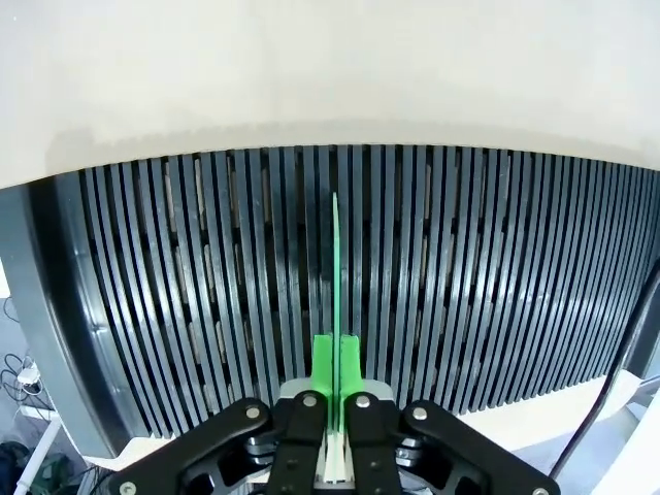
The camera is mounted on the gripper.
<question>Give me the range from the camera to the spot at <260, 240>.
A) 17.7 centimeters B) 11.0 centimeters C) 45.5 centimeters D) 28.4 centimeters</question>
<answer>A)</answer>
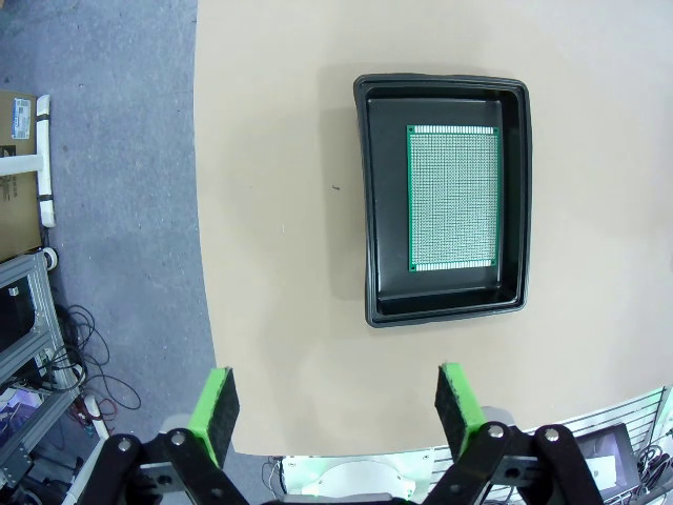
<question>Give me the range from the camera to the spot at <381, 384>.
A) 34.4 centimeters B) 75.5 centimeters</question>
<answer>A)</answer>
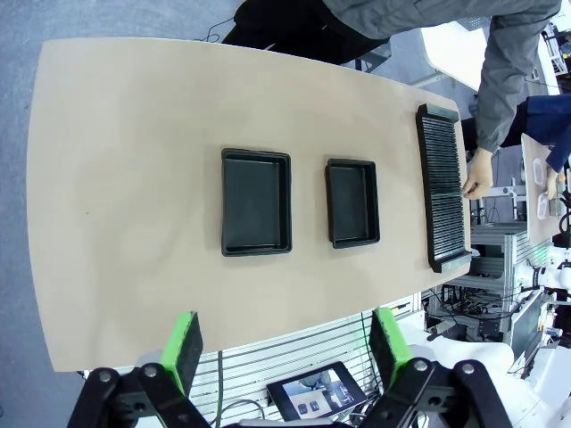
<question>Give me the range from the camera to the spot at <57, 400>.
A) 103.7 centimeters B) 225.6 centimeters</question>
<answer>A)</answer>
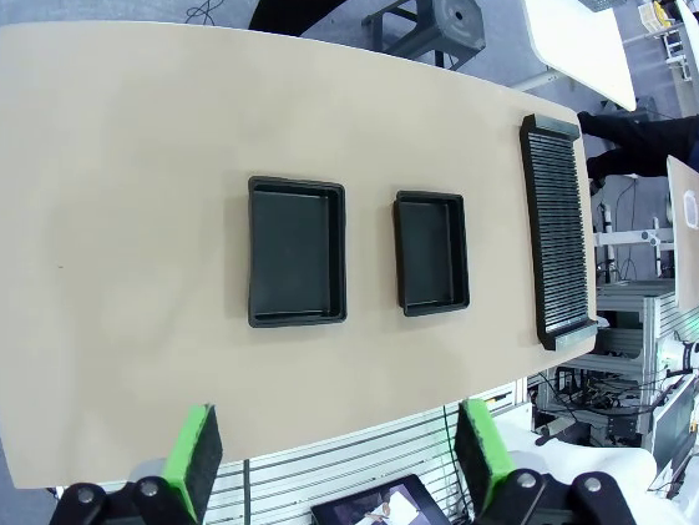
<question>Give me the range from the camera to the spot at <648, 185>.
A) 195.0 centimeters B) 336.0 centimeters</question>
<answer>B)</answer>
